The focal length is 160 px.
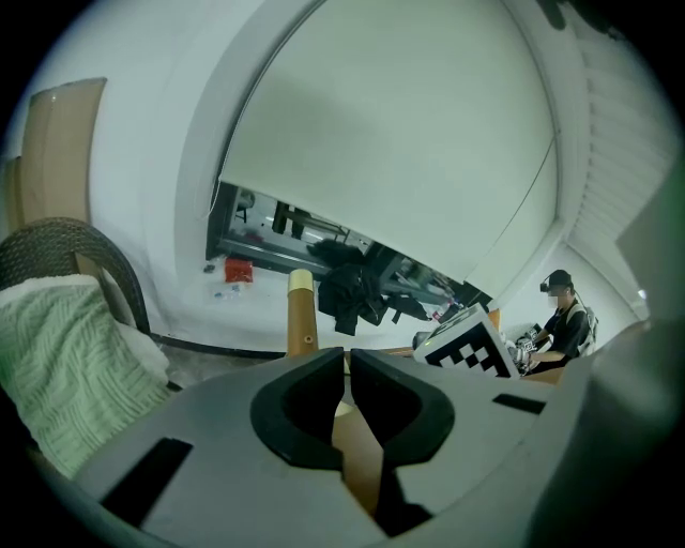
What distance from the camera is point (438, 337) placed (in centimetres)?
10.9

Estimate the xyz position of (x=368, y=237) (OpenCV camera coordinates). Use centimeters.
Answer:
(9.8, -15.1, 68.2)

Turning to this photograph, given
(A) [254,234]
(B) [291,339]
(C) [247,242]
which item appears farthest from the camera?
(A) [254,234]

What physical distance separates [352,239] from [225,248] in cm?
120.4

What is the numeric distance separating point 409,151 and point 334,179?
12.11 inches

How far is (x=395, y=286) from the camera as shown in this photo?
1.205m

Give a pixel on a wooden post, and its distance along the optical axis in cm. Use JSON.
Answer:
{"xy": [301, 316], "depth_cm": 14.4}

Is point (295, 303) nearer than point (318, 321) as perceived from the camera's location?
Yes

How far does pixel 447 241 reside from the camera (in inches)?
33.23

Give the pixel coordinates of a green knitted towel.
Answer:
[54,365]

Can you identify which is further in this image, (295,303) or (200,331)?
(200,331)

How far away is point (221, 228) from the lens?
0.605 meters

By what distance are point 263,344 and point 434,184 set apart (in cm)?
102.3

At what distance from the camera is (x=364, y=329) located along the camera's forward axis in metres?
0.782

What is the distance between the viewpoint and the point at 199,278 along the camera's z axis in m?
0.496

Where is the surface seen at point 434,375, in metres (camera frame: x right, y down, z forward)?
(0.042, 0.049, 0.063)

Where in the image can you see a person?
[564, 322]

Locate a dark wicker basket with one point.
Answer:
(75, 239)

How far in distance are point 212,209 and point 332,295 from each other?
60.9 cm

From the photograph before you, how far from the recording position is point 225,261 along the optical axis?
615 mm

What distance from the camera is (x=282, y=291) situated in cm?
68.8

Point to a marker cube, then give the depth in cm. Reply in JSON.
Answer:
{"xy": [468, 346], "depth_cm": 9.4}
